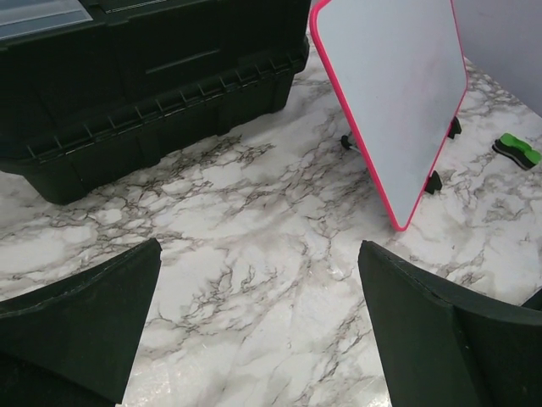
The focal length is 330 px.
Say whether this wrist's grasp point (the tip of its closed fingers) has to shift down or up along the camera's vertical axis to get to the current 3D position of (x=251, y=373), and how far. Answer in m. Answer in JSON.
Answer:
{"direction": "down", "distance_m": 0.157}

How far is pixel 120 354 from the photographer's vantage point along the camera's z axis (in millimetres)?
112

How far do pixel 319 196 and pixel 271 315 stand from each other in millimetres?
188

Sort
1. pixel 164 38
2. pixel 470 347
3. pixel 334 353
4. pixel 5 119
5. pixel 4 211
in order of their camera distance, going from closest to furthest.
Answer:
pixel 470 347 → pixel 5 119 → pixel 164 38 → pixel 334 353 → pixel 4 211

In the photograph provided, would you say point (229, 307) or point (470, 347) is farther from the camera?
point (229, 307)

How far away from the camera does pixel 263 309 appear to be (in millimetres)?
387

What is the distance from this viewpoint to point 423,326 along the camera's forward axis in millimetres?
87

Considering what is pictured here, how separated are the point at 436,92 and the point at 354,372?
439 millimetres

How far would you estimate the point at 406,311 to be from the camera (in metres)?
0.100

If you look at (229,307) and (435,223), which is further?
(435,223)

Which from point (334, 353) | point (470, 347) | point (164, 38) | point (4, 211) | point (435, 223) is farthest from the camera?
point (435, 223)

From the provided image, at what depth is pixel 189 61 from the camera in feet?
1.226

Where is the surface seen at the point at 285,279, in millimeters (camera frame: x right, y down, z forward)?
(16, 89, 411)

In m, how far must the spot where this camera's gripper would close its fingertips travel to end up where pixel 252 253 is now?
0.278

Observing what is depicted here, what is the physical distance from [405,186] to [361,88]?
15.7cm

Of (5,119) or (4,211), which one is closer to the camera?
(5,119)

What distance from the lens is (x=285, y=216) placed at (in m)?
0.459

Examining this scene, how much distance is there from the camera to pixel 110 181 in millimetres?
444

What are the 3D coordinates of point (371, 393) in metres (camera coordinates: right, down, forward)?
(0.106, 0.200, 0.355)

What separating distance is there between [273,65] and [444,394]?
44.1 cm

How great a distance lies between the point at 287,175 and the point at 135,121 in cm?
22.2

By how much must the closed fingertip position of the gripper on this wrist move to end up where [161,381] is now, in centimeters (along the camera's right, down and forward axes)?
(-10.7, 15.8, 18.5)

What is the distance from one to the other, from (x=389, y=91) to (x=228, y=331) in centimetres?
34.8

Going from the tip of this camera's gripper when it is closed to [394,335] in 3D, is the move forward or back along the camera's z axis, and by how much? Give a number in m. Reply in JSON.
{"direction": "back", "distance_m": 0.039}

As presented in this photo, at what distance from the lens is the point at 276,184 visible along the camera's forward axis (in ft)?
1.596

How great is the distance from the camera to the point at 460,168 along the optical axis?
0.560 meters

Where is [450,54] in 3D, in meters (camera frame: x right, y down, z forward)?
(0.311, -0.268, 0.576)
